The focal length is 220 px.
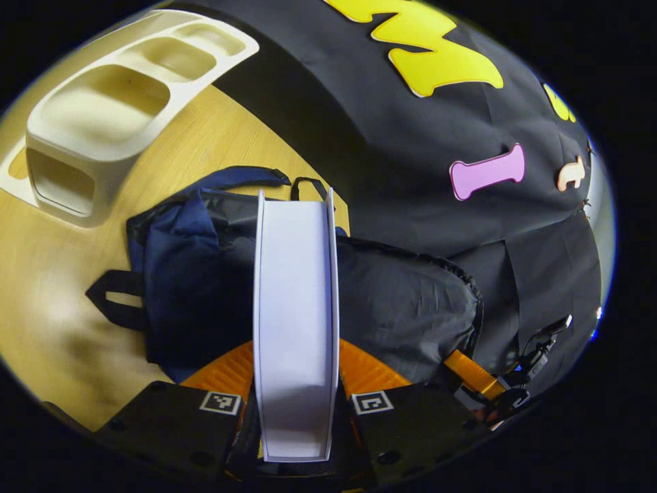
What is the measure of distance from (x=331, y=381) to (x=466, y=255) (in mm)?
725

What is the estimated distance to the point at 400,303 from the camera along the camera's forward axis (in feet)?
0.686

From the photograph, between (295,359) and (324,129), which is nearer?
(295,359)

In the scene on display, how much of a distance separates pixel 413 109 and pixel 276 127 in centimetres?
32.4

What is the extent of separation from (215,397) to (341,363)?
6.8 cm

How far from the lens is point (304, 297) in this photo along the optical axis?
100mm

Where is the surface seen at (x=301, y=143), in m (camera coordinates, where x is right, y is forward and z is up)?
(-0.056, 0.453, 0.274)

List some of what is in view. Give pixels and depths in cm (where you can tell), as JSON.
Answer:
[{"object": "book", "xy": [295, 309], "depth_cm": 9.7}, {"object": "schoolbag", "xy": [191, 288]}]

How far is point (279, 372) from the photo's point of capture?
8.5 centimetres

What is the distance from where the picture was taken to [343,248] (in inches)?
9.61

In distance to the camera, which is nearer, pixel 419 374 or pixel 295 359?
pixel 295 359

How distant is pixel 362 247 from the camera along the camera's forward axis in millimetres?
243

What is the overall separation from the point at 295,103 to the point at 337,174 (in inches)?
9.69

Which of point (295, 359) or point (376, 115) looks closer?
point (295, 359)

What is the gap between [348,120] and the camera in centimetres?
39.7

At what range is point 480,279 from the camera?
630mm

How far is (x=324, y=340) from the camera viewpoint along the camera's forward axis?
0.310 ft

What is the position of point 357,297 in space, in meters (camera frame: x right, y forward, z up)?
(0.030, 0.211, -0.058)
